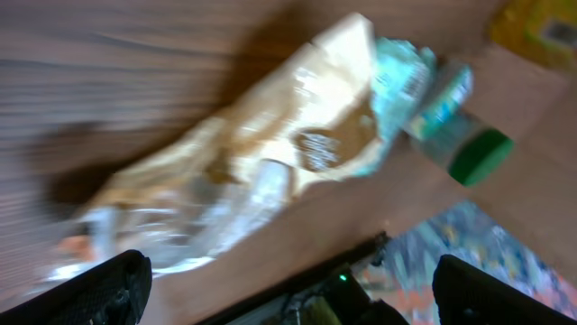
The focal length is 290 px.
### Give me the depth of the barcode seen at (413,87). Answer in a sentence.
The camera sees the barcode seen at (413,87) at a depth of 0.243 m.

### Am I to the right of the barcode seen at (413,87), meaning I should slide left? Return a boolean.
false

### what sideways move puts the gripper in line with the packet seen at (305,132)? Answer in a sentence.
The left-right offset of the packet seen at (305,132) with respect to the end effector is 0.010 m right.

### What's the remaining forward stroke to the packet seen at (305,132)? Answer in a sentence.
Counting only the direction the gripper points, the packet seen at (305,132) is ahead of the jaw tips by 0.086 m.

